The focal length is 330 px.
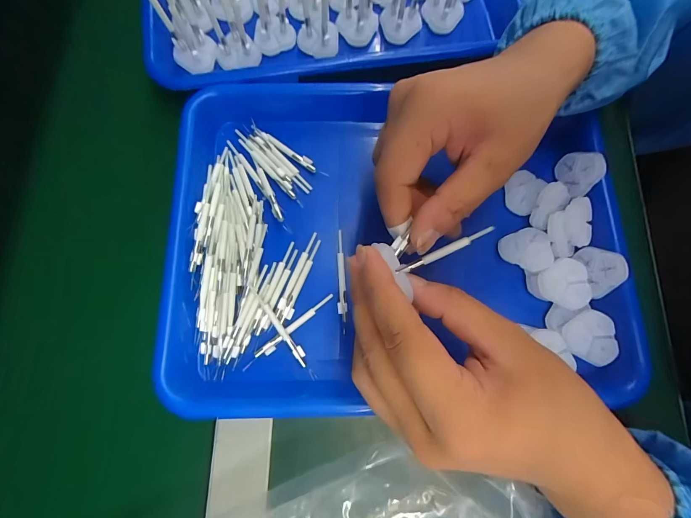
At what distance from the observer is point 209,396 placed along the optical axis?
0.221 m

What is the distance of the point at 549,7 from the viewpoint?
0.697 ft

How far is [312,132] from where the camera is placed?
0.940 feet

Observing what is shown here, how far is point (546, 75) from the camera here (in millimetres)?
181

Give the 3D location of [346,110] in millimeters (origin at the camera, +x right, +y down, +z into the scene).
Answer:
(1, -126, 281)

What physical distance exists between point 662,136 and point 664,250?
97 mm

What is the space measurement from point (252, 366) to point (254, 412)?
0.034m

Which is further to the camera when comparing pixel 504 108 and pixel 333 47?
pixel 333 47

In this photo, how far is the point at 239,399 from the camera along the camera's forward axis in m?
0.220

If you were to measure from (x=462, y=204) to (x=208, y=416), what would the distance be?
0.200m

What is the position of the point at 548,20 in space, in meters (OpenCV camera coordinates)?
(0.129, -0.152, 0.212)

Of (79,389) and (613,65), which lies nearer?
(613,65)

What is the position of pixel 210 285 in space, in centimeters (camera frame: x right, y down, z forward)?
(-9.7, 1.9, 23.9)

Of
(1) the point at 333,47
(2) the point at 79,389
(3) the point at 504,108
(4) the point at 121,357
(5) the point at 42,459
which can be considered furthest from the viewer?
(4) the point at 121,357

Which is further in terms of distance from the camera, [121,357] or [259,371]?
[121,357]

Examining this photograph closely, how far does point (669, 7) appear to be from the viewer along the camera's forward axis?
7.95 inches

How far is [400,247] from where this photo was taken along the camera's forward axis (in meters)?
0.183

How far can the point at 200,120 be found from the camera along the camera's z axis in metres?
0.276

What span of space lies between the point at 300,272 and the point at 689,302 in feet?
0.988

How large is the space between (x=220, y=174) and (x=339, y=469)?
0.737ft

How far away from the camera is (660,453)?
18.6cm

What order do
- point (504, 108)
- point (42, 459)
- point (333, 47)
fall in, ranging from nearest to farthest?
1. point (504, 108)
2. point (333, 47)
3. point (42, 459)

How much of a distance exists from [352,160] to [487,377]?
0.199 meters
